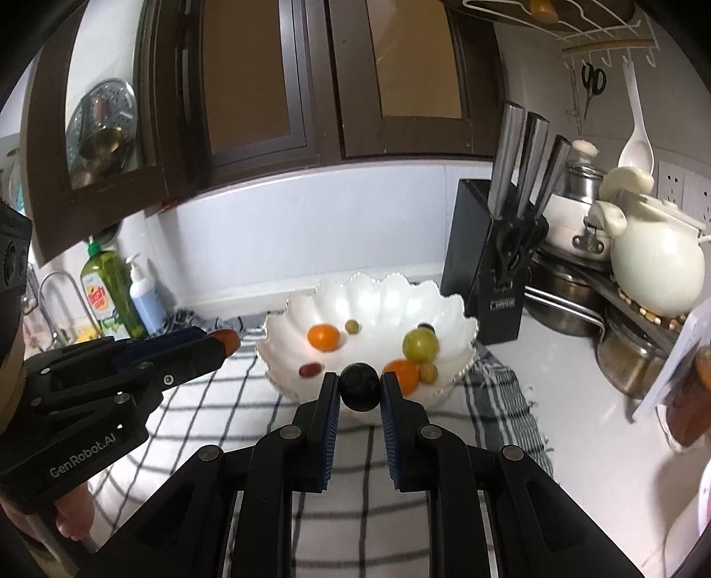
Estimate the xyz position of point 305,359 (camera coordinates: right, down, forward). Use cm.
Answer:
(-7.8, 7.6, 38.2)

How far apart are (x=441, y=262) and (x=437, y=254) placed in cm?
1.8

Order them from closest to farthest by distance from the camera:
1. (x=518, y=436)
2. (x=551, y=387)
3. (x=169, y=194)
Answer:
(x=518, y=436) → (x=551, y=387) → (x=169, y=194)

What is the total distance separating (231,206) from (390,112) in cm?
34.7

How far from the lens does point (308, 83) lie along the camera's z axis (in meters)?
0.434

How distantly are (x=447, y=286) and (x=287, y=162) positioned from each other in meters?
0.414

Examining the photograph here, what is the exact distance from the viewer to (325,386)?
0.361ft

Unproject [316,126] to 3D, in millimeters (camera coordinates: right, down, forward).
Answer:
(-82, -338, 433)

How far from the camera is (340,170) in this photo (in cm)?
42.7

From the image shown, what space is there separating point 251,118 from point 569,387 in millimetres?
770

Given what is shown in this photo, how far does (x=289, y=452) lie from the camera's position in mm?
71

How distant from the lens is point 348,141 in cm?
44.5

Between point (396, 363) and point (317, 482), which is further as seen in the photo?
point (396, 363)

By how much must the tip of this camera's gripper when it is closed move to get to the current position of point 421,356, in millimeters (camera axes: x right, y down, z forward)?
(77, 27, 208)

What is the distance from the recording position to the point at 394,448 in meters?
0.078

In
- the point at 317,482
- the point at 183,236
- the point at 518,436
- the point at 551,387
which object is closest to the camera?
the point at 317,482

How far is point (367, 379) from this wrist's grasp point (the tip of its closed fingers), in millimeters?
13

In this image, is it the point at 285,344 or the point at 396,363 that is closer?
the point at 396,363

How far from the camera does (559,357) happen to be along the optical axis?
13.21 inches

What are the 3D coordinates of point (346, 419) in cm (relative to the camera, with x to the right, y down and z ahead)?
(-1.6, 13.2, 30.2)

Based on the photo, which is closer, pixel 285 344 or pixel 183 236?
pixel 285 344

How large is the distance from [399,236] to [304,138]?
30.4 centimetres

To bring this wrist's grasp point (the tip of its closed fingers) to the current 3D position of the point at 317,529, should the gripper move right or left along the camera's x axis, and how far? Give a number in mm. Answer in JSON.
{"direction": "left", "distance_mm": 40}

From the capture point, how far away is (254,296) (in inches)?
20.01

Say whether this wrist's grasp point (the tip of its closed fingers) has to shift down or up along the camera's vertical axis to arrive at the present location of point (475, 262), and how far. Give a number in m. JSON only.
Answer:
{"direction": "up", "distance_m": 0.094}

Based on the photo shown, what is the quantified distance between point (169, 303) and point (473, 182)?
63.4 centimetres

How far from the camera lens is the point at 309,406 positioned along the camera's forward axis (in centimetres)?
9.9
